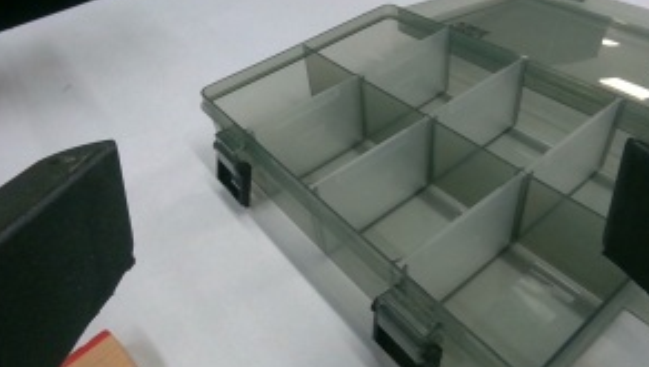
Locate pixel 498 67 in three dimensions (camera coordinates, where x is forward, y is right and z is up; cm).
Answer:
(24.1, 8.8, 5.9)

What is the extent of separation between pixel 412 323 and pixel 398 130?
0.347 feet

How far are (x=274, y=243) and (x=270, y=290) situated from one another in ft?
0.081

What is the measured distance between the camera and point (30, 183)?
72mm

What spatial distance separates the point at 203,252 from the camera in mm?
221

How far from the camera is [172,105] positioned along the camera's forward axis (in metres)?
0.312

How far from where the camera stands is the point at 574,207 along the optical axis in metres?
0.162

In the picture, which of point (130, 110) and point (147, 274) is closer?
point (147, 274)

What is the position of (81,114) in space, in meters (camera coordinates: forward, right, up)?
(0.318, -0.160, 0.046)

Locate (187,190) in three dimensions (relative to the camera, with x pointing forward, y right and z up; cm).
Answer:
(25.3, -7.1, -0.3)

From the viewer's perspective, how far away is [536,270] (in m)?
0.191

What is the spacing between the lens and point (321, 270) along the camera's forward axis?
0.206 metres

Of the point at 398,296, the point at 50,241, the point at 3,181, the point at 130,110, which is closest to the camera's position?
the point at 50,241

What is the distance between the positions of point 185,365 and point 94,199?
0.126m

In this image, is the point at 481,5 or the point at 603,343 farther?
the point at 481,5

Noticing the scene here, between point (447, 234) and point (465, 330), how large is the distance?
36 mm

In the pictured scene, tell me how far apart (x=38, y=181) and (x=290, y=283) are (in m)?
0.141

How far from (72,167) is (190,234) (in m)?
0.160

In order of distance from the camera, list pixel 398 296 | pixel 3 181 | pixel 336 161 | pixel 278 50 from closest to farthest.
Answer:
pixel 398 296 → pixel 336 161 → pixel 3 181 → pixel 278 50

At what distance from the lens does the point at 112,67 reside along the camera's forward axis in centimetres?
36.0

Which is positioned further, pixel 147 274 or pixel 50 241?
pixel 147 274

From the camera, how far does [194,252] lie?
0.222 metres

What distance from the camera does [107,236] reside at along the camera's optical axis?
0.080m
